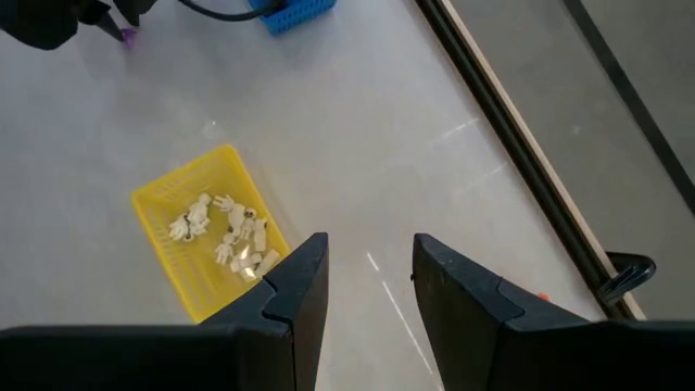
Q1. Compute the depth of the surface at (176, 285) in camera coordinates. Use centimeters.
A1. 33.9cm.

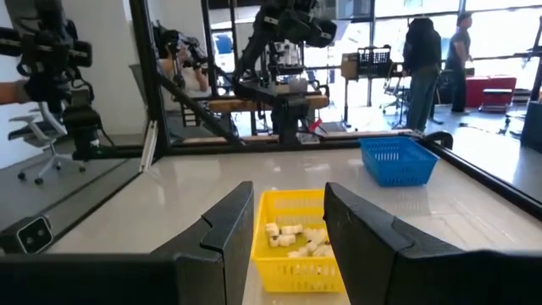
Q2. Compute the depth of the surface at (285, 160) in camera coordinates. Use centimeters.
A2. 76.5cm.

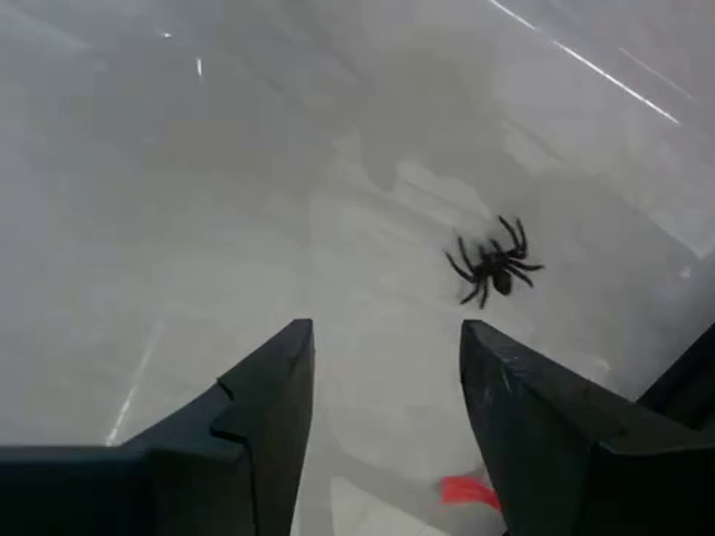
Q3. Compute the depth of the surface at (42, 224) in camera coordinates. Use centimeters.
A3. 13.4cm.

